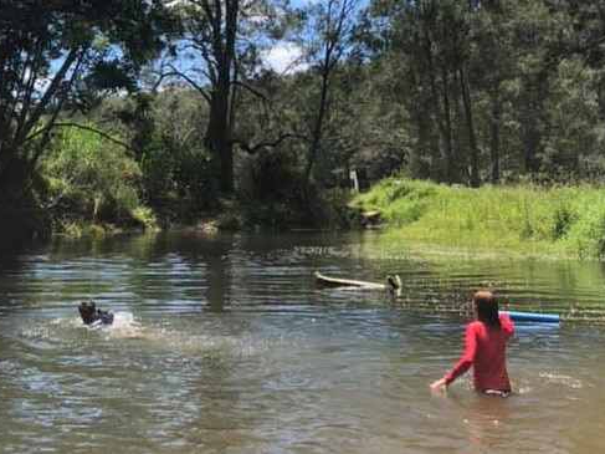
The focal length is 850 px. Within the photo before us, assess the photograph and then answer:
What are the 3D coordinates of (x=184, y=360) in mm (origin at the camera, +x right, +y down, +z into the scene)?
(-1495, 1684, 10739)

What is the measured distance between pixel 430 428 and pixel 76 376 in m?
4.24

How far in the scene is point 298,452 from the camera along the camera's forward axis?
22.8ft

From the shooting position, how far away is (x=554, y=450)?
7053 millimetres

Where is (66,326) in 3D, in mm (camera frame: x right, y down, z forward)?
(-3639, 1532, 13035)

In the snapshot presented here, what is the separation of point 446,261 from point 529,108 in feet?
163

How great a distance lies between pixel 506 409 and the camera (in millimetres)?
8368

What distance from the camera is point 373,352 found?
441 inches

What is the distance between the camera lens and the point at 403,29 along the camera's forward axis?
196 feet

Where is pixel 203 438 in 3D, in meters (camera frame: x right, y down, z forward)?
(-0.86, 1.82, 7.31)

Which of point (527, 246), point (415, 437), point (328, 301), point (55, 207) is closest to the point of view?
point (415, 437)

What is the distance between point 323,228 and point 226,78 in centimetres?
1059

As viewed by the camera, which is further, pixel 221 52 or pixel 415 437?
pixel 221 52

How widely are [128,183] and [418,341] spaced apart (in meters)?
33.6

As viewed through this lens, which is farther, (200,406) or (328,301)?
(328,301)

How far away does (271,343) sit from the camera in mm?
11822

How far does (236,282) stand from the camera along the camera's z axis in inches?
764

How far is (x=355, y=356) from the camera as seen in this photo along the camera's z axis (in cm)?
1097

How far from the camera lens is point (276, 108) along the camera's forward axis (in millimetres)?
54478

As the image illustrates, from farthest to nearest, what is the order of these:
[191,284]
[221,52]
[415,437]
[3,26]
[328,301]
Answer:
[221,52]
[3,26]
[191,284]
[328,301]
[415,437]

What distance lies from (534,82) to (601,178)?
1609 centimetres

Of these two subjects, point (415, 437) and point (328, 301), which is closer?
point (415, 437)

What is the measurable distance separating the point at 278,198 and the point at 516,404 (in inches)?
1624
